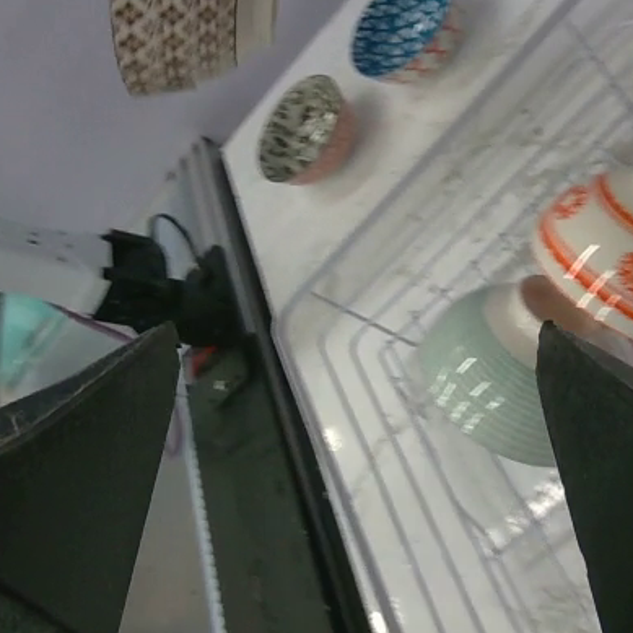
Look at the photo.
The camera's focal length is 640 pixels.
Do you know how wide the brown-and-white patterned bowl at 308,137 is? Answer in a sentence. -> I'd say 10.9 centimeters.
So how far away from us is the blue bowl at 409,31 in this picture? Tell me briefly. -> Close to 62.5 centimeters.
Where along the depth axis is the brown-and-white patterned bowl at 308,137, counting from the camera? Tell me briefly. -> About 67.1 centimeters from the camera.
